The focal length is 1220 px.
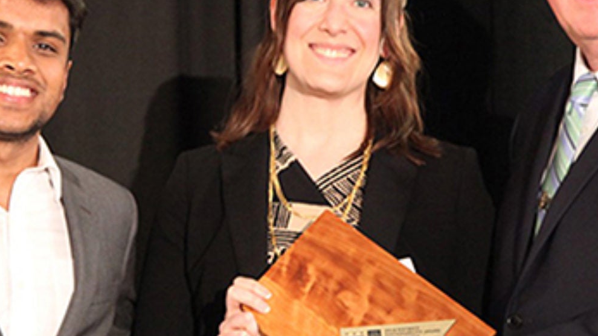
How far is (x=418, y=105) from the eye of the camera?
10.4ft

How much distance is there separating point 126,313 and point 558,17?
48.2 inches

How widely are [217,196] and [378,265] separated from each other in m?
0.52

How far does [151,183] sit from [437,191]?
45.7 inches

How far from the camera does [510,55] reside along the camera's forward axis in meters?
3.50

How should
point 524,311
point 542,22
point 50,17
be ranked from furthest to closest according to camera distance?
point 542,22 > point 50,17 > point 524,311

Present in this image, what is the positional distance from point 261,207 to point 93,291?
16.2 inches

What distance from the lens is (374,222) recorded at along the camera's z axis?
104 inches

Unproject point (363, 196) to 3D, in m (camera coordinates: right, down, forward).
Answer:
(0.14, 0.06, 2.68)

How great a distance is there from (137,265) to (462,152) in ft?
3.87

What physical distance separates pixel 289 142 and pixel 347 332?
62 cm

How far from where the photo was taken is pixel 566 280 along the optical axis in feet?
7.50

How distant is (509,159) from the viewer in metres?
3.24

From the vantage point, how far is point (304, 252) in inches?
92.2

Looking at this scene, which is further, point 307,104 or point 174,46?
point 174,46

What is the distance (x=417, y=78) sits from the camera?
374 centimetres

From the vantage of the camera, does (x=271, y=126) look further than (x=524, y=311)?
Yes

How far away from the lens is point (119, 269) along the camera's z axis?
2.81 meters

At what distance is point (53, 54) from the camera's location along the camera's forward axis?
2.75 meters

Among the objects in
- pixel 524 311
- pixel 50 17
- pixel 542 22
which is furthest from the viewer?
pixel 542 22

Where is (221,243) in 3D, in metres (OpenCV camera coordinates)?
(-0.17, 0.17, 2.69)

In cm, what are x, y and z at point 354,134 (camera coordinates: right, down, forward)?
(13, -8, 279)
